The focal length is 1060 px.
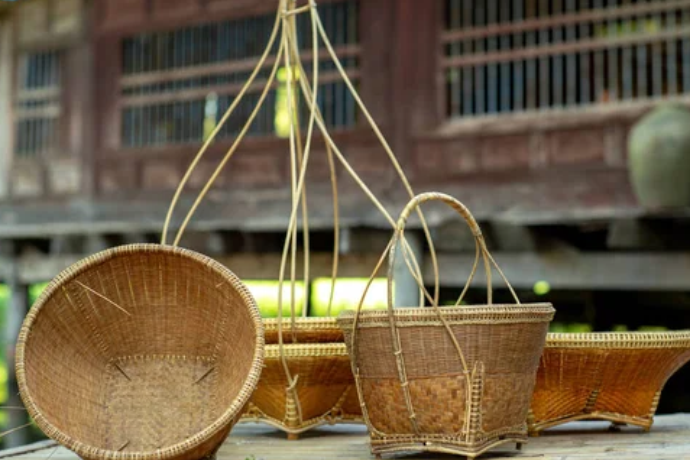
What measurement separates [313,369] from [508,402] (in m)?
0.74

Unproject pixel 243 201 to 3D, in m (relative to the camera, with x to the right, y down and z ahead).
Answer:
(-0.81, -0.22, 8.49)

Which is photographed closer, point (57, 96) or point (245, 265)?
point (245, 265)

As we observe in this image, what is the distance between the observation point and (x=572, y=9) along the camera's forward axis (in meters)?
7.24

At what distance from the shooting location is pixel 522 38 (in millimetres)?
7342

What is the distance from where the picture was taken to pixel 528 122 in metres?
7.19

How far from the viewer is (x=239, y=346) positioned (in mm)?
2883

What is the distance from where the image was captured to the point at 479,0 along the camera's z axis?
7.55 m

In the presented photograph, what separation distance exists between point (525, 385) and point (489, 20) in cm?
498

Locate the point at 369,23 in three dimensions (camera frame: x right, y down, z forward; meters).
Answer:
(0.18, -1.54, 7.98)

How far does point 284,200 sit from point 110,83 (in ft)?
7.03

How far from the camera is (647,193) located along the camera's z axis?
6.53 meters

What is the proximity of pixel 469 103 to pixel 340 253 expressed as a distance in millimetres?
1469

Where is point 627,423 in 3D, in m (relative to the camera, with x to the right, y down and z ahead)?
(0.89, 0.61, 3.34)

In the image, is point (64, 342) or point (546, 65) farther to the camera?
point (546, 65)

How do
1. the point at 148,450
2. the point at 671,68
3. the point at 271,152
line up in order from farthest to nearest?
the point at 271,152
the point at 671,68
the point at 148,450

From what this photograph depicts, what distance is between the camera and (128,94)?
9.22 meters

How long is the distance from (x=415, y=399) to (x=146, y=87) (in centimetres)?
682

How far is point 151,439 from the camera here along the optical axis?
2910 mm

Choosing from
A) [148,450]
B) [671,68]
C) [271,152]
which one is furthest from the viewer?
[271,152]

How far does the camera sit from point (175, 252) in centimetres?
287

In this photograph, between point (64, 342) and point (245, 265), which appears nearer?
point (64, 342)

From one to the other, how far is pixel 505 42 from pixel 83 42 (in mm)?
4116
